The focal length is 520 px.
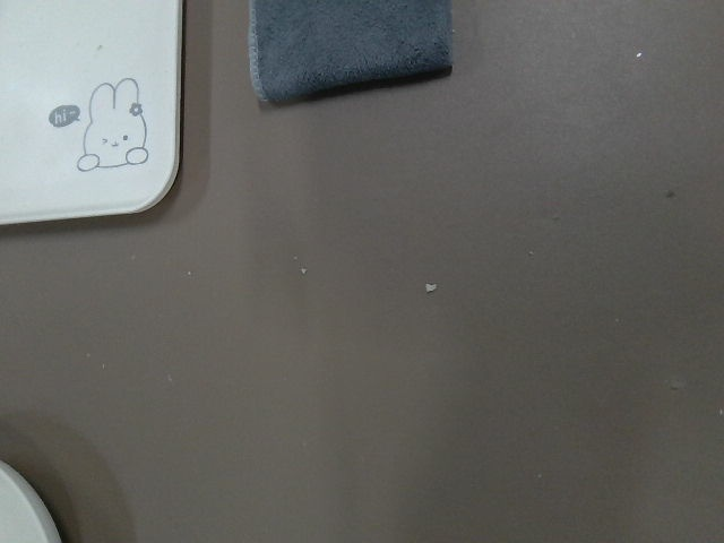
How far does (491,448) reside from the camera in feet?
0.904

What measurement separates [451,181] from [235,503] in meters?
0.230

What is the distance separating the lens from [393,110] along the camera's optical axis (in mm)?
310

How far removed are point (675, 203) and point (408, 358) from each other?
0.518 ft

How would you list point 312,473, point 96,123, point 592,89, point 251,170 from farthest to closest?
1. point 96,123
2. point 251,170
3. point 312,473
4. point 592,89

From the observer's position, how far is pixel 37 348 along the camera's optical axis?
371 mm

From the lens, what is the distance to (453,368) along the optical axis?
11.23 inches

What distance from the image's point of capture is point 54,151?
38.2 cm

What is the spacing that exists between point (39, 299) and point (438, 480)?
0.303 m

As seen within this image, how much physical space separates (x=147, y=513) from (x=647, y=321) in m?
0.316

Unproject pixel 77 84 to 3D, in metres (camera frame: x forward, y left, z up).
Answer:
(0.383, 0.210, 0.136)

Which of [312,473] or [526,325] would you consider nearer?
[526,325]

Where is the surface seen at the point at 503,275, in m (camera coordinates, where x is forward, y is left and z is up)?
(0.282, -0.076, -0.003)

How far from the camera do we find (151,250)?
0.351m

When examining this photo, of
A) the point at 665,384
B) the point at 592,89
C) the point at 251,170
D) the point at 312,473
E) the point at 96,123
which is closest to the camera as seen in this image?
the point at 665,384

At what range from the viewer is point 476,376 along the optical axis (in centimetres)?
28.1

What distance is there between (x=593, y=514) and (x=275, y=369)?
0.613ft

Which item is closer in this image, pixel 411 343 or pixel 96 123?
pixel 411 343

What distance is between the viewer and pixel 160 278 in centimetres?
34.6

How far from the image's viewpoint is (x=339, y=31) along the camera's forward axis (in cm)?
31.3

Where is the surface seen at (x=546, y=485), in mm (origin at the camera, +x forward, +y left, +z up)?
(266, -93, -110)

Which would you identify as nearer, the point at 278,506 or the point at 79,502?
the point at 278,506

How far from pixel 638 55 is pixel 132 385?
35.8 centimetres
